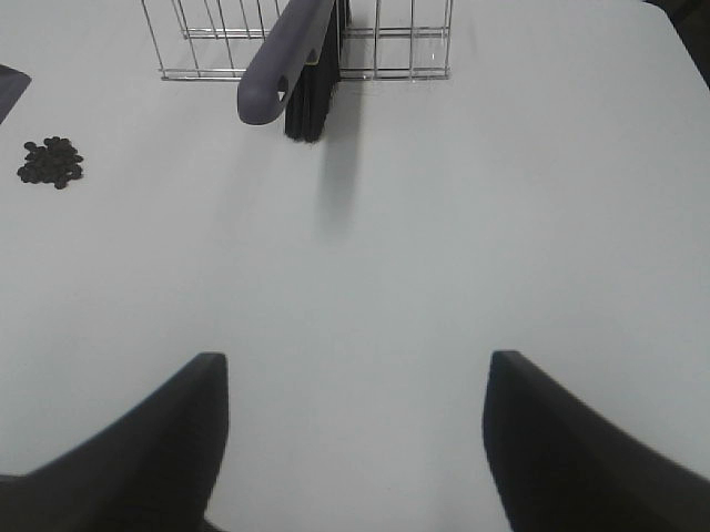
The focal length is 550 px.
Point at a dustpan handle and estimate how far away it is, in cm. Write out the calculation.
Pixel: (292, 44)
Endpoints: (262, 44), (301, 69)
Span in the image = √((301 − 262)² + (69 − 44)²) = 46 px
Actual span ≈ 3.0 cm
Depth = focal length × actual span ÷ span in the image = 550 × 3.0 ÷ 46 = 35.9 cm
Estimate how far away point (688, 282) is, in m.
0.412
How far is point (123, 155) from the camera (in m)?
0.514
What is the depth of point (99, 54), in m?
0.617
